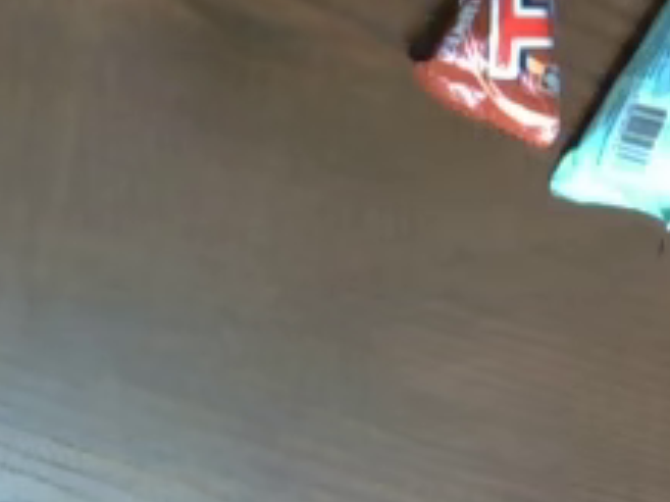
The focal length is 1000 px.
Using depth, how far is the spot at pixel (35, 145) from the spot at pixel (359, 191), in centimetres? 11.8
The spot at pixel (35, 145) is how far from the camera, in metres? 0.346
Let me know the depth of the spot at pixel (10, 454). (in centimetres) 34.5
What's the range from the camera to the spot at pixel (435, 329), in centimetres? 37.2
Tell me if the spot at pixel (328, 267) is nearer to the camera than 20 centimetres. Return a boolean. False
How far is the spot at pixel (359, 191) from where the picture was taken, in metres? 0.367
